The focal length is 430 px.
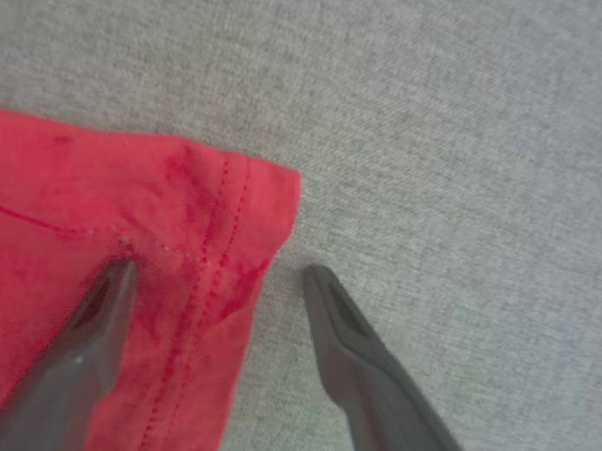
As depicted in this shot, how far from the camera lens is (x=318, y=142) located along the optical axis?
4.10 inches

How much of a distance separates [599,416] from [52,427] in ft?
0.52

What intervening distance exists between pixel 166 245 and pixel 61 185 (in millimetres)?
26

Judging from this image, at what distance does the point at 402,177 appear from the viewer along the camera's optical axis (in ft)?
0.37

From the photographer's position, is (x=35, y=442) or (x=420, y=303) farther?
(x=420, y=303)

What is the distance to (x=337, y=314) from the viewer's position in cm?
9.0

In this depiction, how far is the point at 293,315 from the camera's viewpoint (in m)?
0.11

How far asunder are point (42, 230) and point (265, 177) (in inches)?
1.96

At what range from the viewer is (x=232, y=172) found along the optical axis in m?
0.09

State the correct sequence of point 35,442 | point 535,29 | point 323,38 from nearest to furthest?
point 35,442, point 323,38, point 535,29

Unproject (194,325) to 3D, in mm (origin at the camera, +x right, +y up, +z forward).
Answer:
(-24, -23, 96)

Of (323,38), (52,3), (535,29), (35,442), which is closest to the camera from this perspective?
(35,442)

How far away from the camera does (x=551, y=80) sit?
0.419ft

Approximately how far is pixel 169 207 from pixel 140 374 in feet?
0.13

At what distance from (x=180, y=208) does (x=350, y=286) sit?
0.155 feet

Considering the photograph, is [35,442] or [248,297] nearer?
[35,442]

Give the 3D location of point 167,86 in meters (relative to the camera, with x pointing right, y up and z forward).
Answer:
(-0.028, 0.031, 0.089)

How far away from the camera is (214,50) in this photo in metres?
0.09

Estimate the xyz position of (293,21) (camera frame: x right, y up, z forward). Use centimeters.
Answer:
(-0.2, 4.6, 9.9)

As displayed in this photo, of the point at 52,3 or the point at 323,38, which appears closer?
the point at 52,3

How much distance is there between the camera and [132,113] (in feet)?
0.28

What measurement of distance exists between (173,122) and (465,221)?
7.8 centimetres

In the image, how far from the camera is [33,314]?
0.08 m
